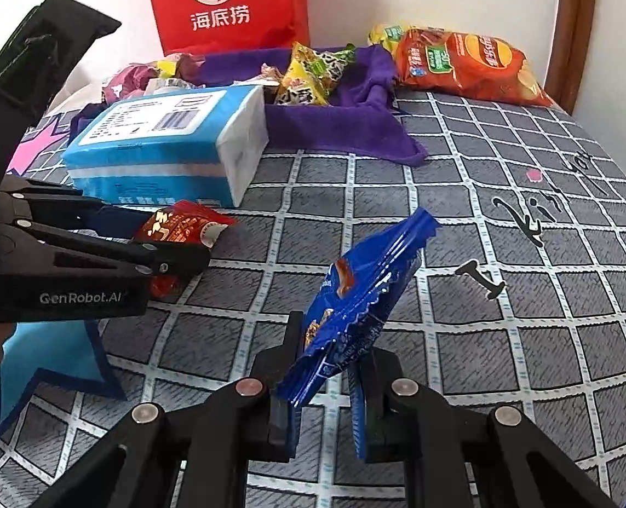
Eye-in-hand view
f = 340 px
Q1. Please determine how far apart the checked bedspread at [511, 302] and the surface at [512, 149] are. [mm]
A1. Approximately 178 mm

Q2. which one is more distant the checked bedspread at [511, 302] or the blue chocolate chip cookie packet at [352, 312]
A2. The checked bedspread

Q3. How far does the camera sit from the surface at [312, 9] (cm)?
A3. Approximately 45.8 cm

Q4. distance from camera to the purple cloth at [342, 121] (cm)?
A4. Approximately 24.6 cm

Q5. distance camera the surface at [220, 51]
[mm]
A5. Approximately 425 mm

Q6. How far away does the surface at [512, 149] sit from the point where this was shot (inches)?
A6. Approximately 10.2 in

